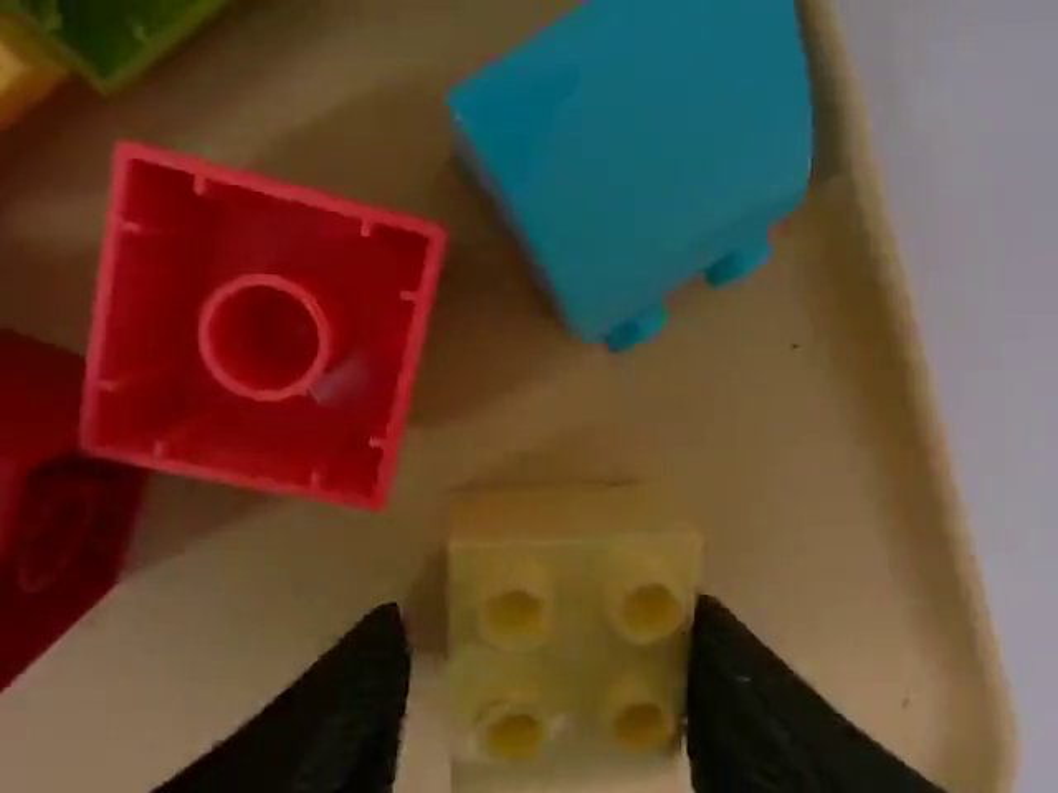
A guess about which side of the red block at (262, 304) the bright blue block at (637, 139) is on turned out correct. Which side was guessed, left or right?

right

If a robot asked for the leftmost of the red block at (262, 304) and the bright blue block at (637, 139) picked the red block at (262, 304), did it make a mistake?

no

